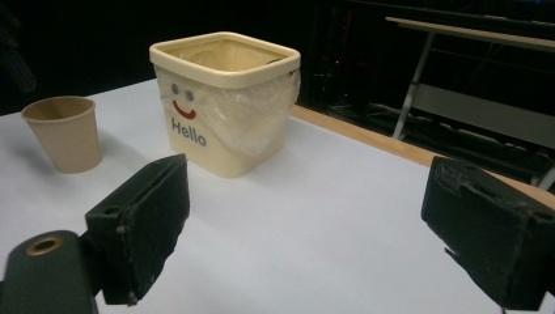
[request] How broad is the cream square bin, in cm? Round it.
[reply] Measured across, the cream square bin comes to 19 centimetres.
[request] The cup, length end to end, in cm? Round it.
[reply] The longest measurement of the cup is around 10 centimetres.
